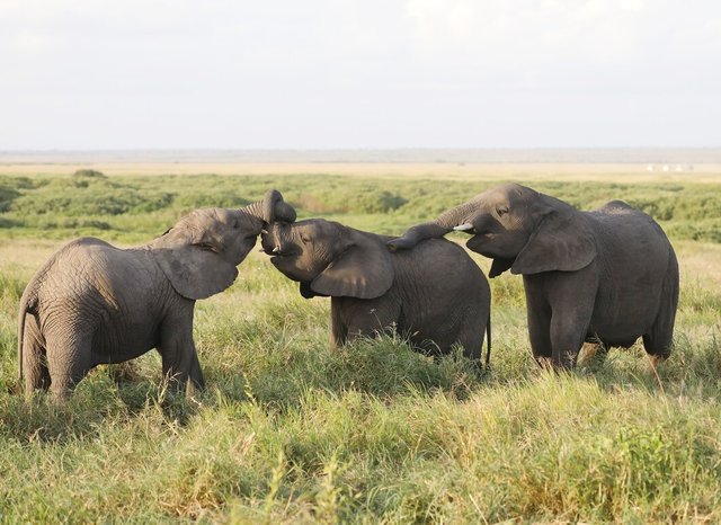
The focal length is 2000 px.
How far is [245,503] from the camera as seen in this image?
9.40m

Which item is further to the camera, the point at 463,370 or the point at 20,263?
the point at 20,263

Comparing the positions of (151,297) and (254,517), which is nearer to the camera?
(254,517)

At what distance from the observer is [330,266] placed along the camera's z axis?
47.0 feet

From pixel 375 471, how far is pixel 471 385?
3.59 metres

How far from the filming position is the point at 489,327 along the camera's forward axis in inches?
592

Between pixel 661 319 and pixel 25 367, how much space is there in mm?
5287

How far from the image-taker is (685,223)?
5606 cm

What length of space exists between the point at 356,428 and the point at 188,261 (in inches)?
106

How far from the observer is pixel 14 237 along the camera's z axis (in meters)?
47.2

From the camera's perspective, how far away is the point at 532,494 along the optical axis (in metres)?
9.15

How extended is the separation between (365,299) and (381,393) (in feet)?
4.18

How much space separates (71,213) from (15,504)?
191 feet

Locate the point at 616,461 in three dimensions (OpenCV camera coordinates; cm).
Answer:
(118, 92, 920)

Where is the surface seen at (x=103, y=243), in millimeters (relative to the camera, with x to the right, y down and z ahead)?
(-1681, -121, 13039)

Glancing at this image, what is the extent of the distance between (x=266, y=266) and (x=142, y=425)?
53.5ft

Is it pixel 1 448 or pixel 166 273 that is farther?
pixel 166 273

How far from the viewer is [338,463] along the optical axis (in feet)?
32.9

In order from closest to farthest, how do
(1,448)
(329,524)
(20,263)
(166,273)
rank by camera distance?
(329,524), (1,448), (166,273), (20,263)

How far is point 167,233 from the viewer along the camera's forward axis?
1398 cm

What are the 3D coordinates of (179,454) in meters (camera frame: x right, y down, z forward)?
(-0.88, 0.94, 9.74)

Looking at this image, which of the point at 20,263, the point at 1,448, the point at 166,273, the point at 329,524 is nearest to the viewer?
the point at 329,524

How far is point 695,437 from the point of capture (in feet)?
31.4
